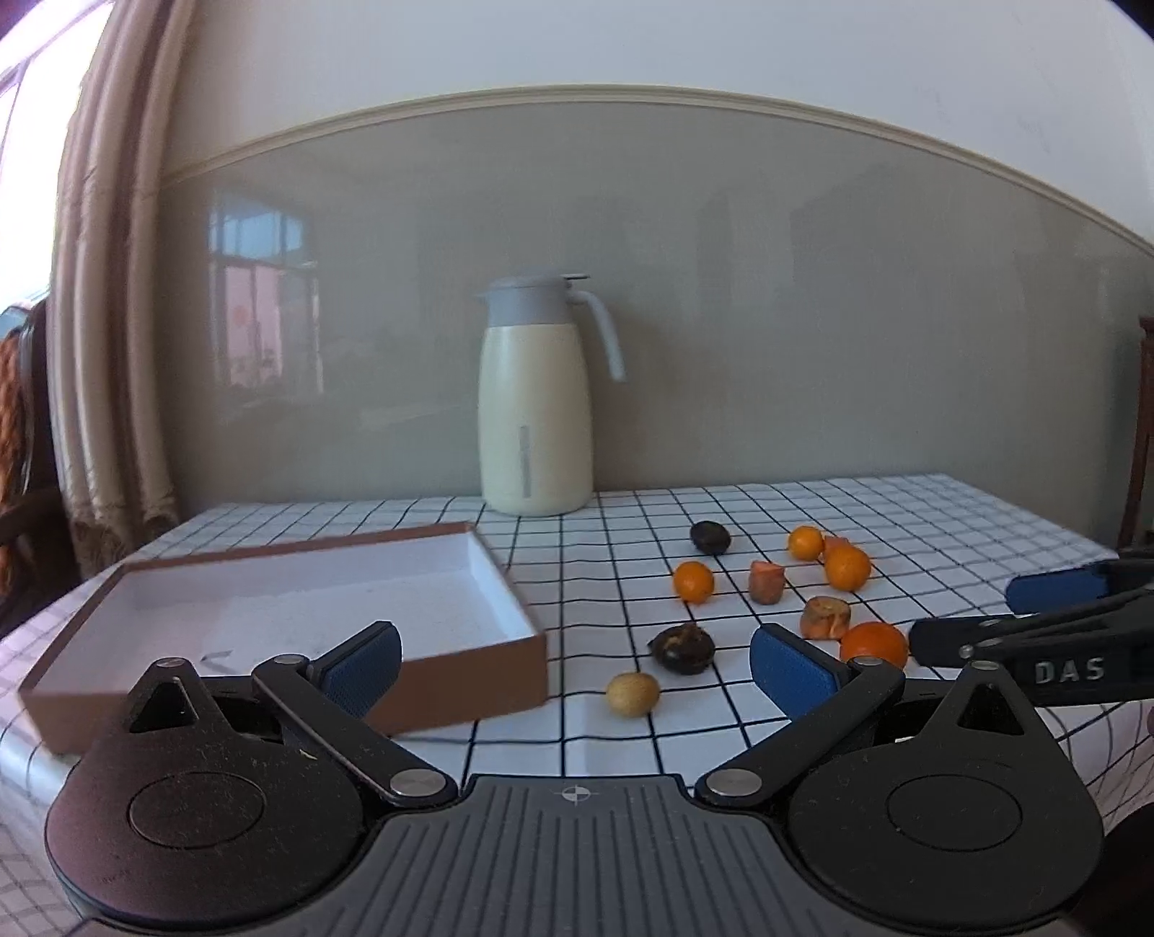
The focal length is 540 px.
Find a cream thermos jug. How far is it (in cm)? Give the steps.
Pixel: (534, 424)
Edges: (548, 514), (554, 275)
Size in pixels = √((554 - 548)² + (514 - 275)²) = 239 px
True size ≈ 26.8 cm
Depth = focal length · true size / size in pixels = 540 · 26.8 / 239 = 60.6 cm
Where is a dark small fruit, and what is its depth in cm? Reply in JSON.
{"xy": [683, 649], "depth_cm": 30.8}
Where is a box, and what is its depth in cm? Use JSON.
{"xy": [230, 610], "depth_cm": 37.4}
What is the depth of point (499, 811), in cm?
5.7
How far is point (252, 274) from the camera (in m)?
0.63
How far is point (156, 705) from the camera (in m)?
0.07
